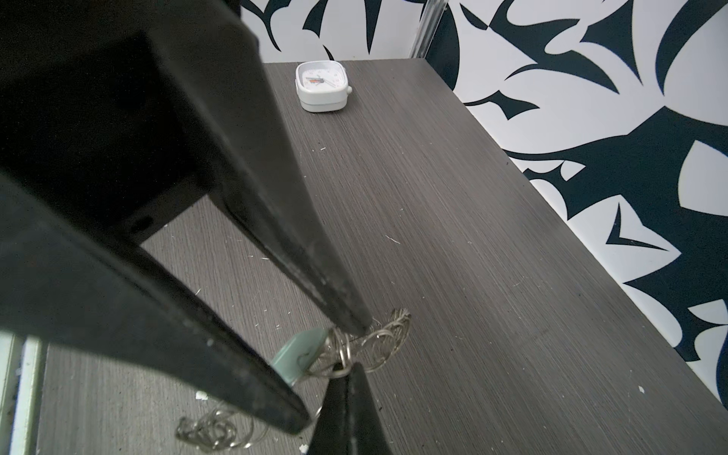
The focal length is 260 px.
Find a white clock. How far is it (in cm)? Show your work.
Location: (322, 81)
Endpoints: (296, 89), (348, 83)
Size in pixels = sqrt((348 - 296)**2 + (89 - 83)**2) = 52 px
Physical size ~ 9.3 cm
Distance from the camera = focal length * physical size / size in pixels = 260 * 9.3 / 52 = 46.5 cm
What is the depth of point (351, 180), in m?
0.404
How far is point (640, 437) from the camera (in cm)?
29.5
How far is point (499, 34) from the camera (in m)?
0.521
